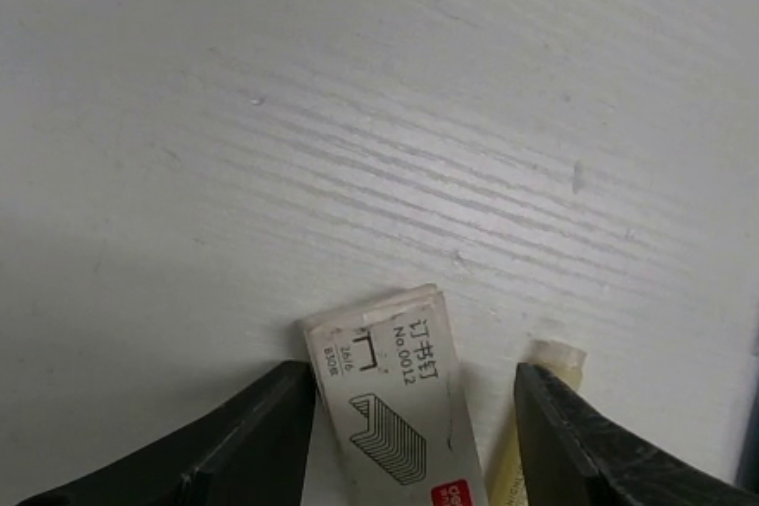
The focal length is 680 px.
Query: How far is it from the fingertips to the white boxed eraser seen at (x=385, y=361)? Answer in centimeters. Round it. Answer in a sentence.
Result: That's about 1 cm.
